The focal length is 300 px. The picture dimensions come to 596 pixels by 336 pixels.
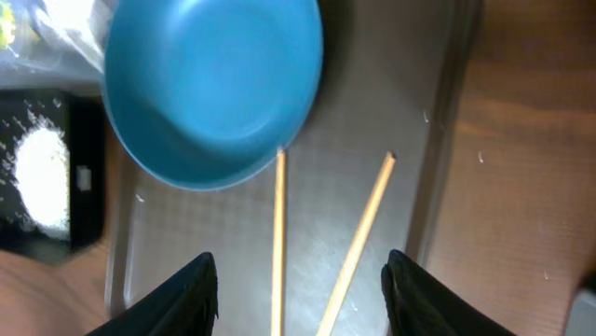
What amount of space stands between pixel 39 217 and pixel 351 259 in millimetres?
393

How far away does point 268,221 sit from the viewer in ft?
0.879

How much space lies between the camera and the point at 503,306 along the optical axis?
21.0 cm

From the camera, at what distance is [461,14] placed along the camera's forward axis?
0.209m

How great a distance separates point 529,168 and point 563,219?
0.126ft

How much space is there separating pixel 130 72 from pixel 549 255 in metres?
0.359

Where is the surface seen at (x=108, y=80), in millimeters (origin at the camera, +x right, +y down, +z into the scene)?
(-163, -75, 262)

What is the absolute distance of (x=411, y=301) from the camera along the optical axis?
74 millimetres

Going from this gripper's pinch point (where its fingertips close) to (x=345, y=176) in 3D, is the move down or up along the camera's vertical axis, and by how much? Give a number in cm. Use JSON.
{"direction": "up", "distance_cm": 2.7}

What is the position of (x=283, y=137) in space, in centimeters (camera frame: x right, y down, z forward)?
(-0.9, -2.3, 23.9)

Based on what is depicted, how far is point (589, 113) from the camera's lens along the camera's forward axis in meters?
0.188

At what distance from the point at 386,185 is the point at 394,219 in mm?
27

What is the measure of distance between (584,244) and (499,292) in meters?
0.060

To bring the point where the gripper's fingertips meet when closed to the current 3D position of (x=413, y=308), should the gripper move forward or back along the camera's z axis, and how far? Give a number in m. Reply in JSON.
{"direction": "back", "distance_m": 0.021}

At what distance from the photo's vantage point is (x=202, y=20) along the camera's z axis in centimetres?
27.9

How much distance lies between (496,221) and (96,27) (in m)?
0.396

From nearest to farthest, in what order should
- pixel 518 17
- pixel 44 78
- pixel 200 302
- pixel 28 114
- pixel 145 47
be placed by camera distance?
1. pixel 200 302
2. pixel 518 17
3. pixel 145 47
4. pixel 44 78
5. pixel 28 114

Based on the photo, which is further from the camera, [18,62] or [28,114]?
[28,114]

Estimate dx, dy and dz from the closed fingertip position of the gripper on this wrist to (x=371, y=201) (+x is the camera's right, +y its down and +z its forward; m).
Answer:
(0.059, -0.008, 0.141)

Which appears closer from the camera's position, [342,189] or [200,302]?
[200,302]

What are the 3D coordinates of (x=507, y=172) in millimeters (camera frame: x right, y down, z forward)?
(146, 4, 205)

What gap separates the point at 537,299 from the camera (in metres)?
0.203

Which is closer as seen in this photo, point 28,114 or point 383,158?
point 383,158

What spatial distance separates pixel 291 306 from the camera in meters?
0.264

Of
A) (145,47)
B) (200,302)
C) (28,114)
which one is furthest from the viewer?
(28,114)

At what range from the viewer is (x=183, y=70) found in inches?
11.35

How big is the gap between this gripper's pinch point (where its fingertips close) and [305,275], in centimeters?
17.4
